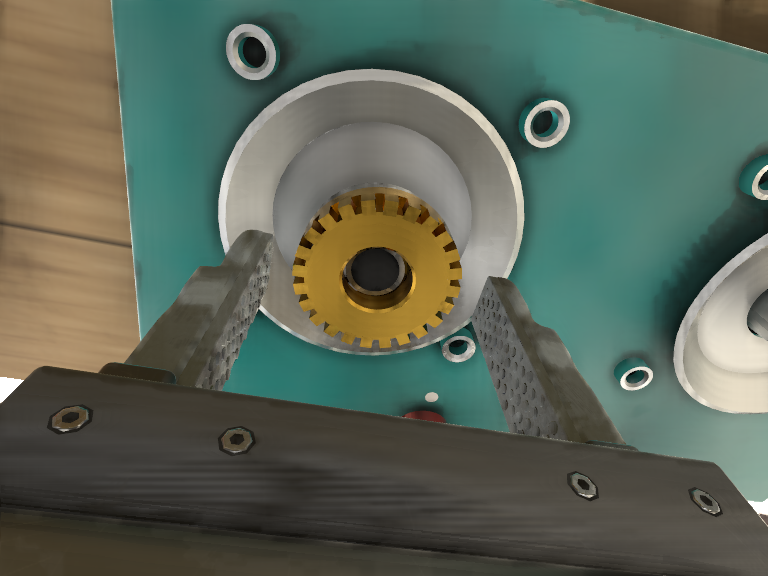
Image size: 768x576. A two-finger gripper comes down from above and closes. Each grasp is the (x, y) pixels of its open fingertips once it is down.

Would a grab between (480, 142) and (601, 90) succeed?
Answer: No

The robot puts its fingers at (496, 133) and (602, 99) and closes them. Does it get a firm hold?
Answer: No

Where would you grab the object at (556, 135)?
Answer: [[518, 71], [561, 167]]

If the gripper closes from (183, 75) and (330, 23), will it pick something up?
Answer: Yes

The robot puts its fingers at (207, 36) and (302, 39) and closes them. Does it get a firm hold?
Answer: Yes

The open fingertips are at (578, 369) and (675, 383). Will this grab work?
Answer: No

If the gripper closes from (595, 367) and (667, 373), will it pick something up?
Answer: No

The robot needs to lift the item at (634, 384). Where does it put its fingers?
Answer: [[624, 334], [637, 403]]

